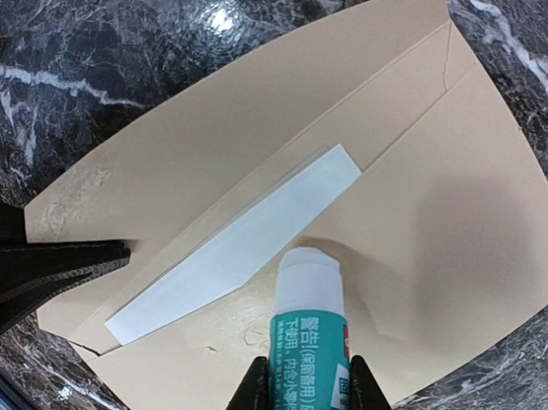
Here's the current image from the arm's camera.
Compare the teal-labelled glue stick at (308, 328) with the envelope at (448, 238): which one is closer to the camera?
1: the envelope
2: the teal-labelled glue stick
2
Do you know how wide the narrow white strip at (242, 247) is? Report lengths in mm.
19 millimeters.
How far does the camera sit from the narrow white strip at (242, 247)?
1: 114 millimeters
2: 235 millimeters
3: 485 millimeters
1
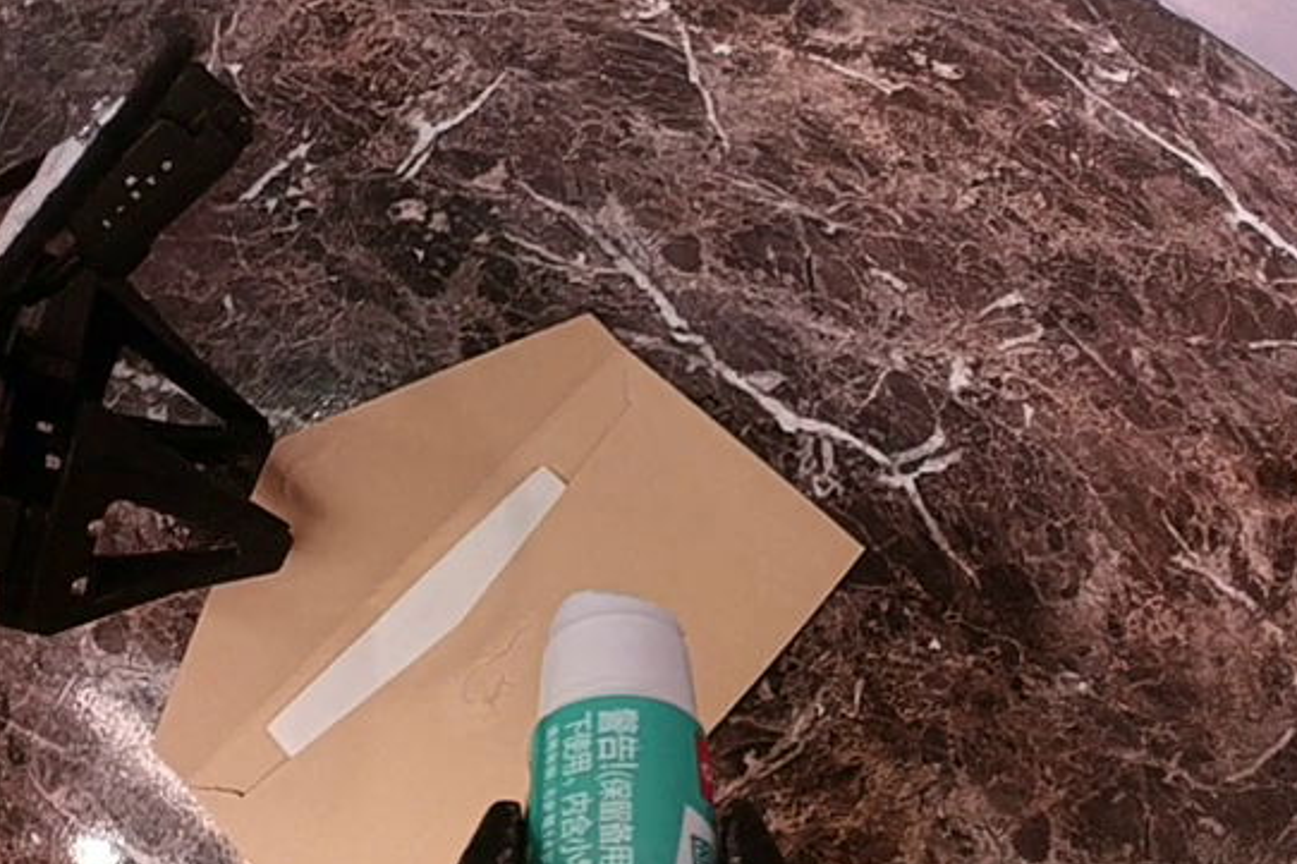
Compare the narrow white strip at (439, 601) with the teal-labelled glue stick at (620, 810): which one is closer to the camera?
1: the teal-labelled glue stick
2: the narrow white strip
1
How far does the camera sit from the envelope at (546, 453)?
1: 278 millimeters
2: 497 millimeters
1
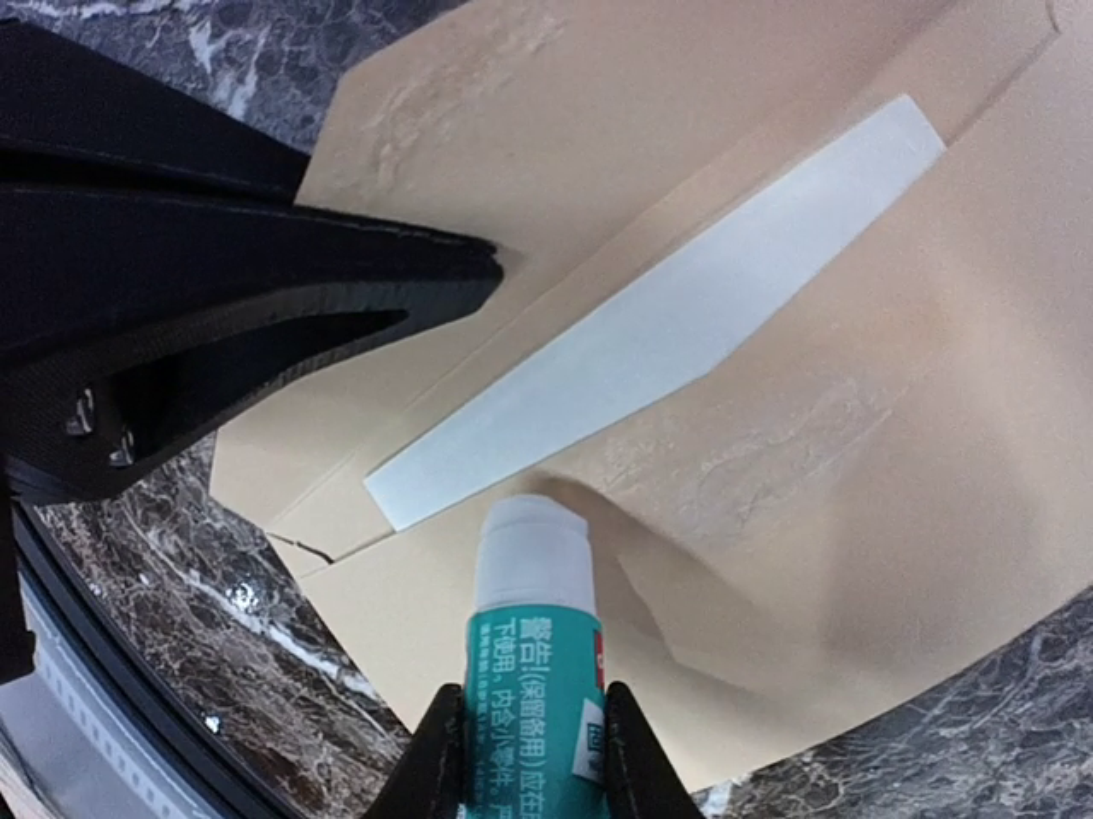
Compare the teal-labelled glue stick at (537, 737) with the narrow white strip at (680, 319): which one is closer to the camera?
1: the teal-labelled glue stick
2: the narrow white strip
1
